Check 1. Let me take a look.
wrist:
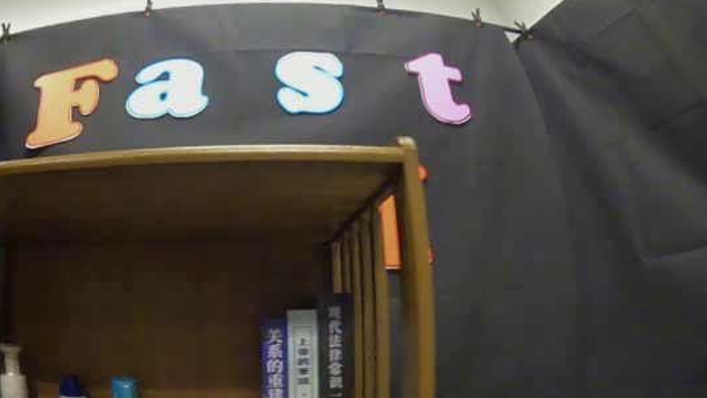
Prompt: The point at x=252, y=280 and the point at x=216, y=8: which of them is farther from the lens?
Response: point at x=216, y=8

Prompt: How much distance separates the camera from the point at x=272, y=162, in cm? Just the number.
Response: 35.4

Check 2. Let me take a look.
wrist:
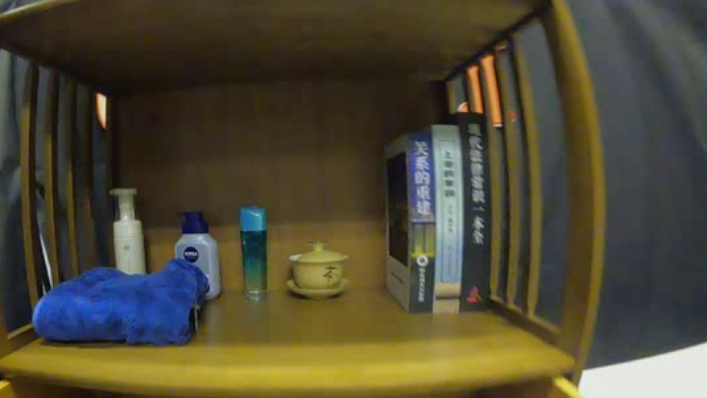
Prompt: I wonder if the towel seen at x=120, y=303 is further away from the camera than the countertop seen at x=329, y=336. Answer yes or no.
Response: No

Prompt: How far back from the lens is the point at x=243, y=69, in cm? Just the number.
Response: 61.5

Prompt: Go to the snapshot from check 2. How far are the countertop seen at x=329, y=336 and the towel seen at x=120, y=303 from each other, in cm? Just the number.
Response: 22.3

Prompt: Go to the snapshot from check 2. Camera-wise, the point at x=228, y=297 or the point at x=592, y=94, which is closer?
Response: point at x=592, y=94

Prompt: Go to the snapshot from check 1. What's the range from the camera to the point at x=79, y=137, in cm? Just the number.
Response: 104.1

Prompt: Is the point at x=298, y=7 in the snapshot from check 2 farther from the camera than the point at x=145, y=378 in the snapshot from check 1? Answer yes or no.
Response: No

